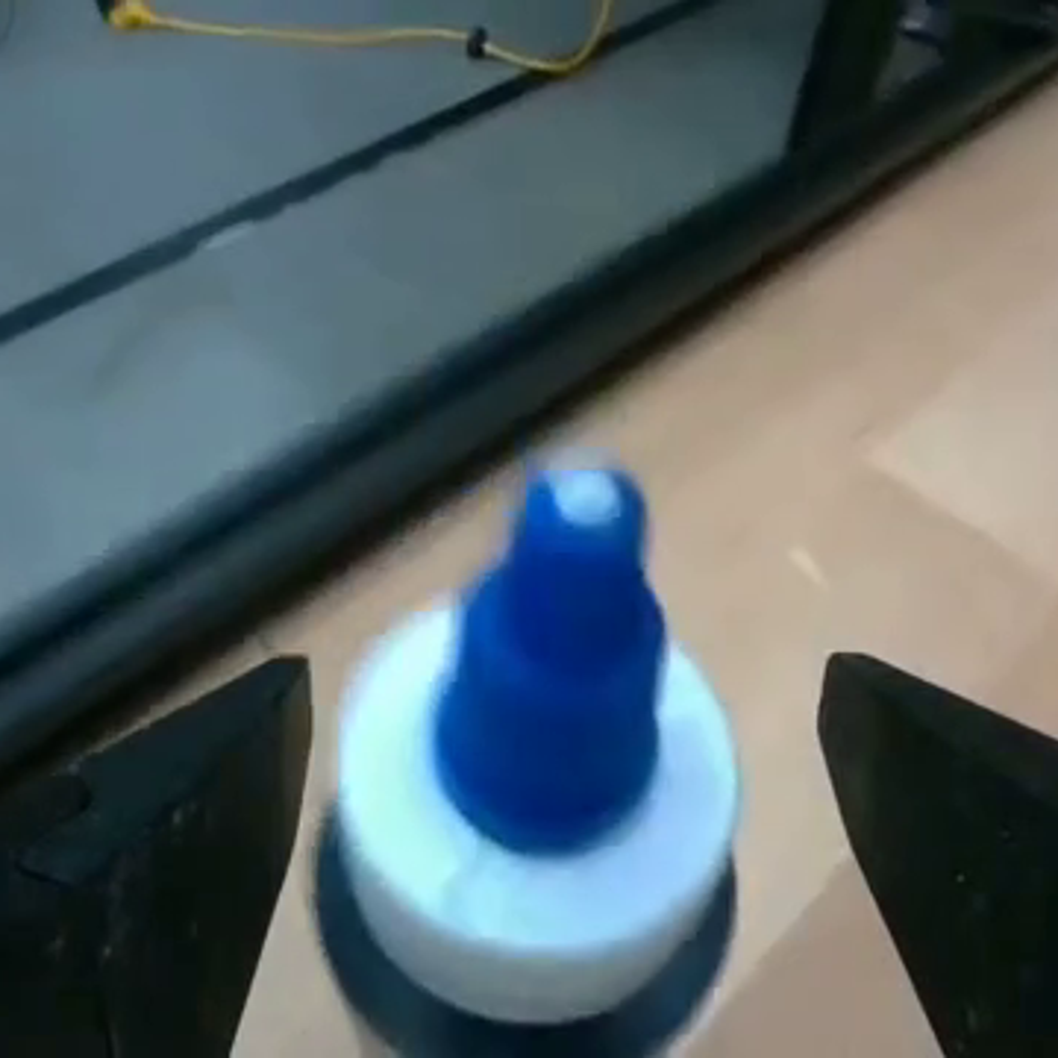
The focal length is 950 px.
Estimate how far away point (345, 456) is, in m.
0.18
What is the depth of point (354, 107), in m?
1.85
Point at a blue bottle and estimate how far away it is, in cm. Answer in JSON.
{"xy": [548, 747], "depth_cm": 5.3}
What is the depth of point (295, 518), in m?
0.17
